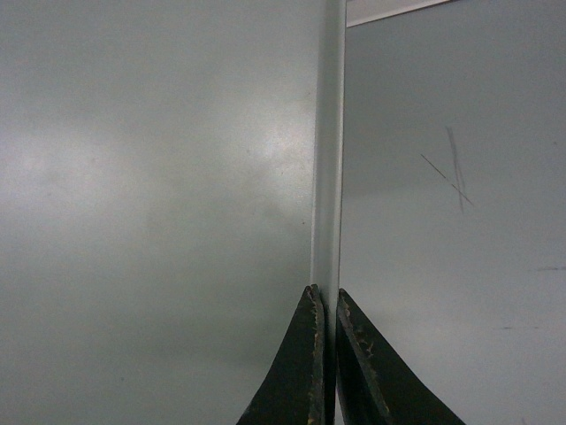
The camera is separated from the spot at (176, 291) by 12 centimetres.
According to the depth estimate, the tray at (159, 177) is 12 centimetres from the camera.
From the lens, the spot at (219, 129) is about 12 centimetres away.
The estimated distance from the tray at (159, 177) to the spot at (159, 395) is 7 centimetres.
